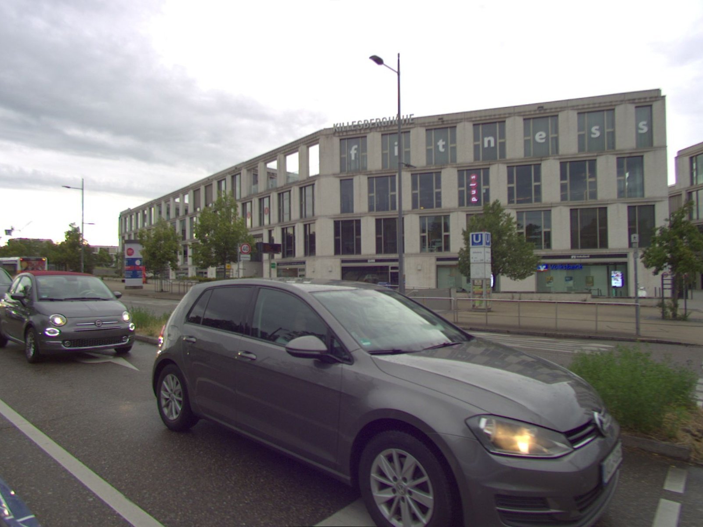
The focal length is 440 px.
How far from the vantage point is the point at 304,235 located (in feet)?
151

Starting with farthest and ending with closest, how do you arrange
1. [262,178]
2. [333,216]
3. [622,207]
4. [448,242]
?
[262,178] → [448,242] → [333,216] → [622,207]

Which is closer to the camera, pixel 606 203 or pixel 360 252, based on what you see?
pixel 606 203

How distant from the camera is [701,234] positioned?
59.8 ft

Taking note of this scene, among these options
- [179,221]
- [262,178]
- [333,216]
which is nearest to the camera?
[333,216]

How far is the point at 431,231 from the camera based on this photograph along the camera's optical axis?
45.1 m

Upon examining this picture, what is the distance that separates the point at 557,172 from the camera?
37.7 meters

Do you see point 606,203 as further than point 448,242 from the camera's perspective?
No

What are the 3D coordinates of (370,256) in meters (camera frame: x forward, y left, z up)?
(41.89, -1.76, 0.63)

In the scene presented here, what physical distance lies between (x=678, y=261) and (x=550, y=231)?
20141 millimetres

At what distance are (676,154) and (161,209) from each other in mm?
76647

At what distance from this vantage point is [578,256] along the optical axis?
1457 inches

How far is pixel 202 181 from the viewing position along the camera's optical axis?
64.7 m

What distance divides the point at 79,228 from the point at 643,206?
5511 cm

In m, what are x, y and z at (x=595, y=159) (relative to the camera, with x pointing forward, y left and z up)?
(37.11, -20.26, 8.39)

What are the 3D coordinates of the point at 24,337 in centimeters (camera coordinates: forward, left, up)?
(722, 552, -122)

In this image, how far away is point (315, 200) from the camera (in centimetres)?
4425

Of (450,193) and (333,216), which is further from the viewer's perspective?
(333,216)

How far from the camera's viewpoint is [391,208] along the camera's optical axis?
1653 inches

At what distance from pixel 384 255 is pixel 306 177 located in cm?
1173

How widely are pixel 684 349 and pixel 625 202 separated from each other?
29437mm

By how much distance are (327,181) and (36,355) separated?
37.7 meters

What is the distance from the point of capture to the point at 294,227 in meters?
47.0
